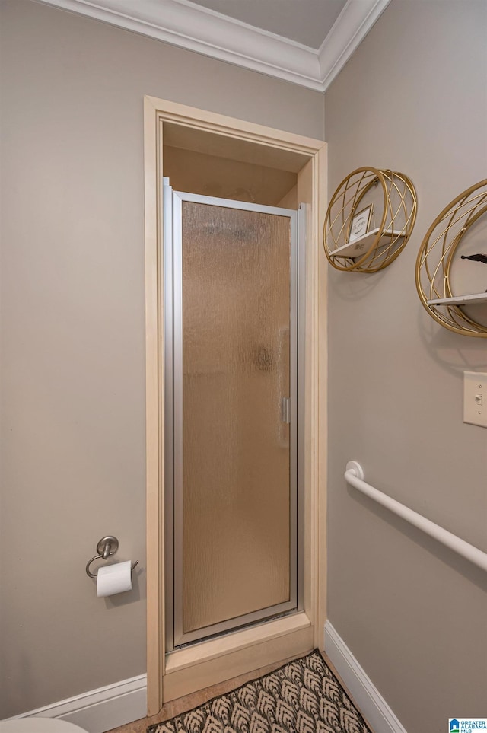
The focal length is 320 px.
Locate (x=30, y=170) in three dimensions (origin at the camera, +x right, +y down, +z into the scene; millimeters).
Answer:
(-658, -608, 988)

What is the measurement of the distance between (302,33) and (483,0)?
28.0 inches

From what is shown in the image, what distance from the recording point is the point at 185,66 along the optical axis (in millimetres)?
1146

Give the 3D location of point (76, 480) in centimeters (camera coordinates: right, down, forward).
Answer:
(-56, 38, 106)

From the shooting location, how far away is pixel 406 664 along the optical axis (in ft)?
3.18

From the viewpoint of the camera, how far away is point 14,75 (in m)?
0.96

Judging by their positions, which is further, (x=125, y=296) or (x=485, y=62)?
(x=125, y=296)

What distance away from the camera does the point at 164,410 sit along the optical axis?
1.18 m

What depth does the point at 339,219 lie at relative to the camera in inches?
50.0

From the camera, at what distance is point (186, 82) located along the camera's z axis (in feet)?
3.77

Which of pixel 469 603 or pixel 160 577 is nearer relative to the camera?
pixel 469 603

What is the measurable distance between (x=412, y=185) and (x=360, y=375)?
0.61 meters

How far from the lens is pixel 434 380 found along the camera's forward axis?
2.83ft

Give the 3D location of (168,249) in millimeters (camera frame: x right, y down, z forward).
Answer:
(-281, -439, 1196)

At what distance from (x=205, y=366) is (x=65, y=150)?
33.3 inches

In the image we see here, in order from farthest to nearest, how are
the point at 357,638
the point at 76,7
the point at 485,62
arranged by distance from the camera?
the point at 357,638 → the point at 76,7 → the point at 485,62

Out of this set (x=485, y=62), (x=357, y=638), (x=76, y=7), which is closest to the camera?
(x=485, y=62)

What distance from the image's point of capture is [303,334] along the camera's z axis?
4.58 feet

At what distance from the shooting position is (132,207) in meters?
1.10

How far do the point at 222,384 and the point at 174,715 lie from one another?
3.92 feet

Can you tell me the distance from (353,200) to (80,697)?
197 centimetres

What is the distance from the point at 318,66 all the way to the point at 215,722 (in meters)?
2.48

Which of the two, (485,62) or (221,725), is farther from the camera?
(221,725)
